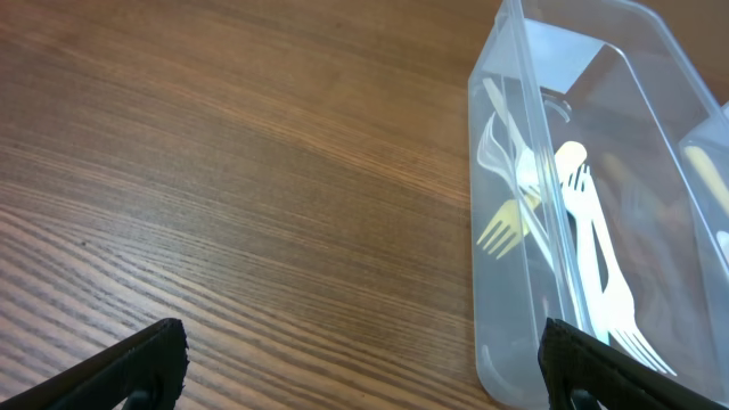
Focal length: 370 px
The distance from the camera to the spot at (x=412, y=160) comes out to 290mm.
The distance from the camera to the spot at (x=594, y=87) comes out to 347mm.
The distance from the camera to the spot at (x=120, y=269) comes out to 200mm.
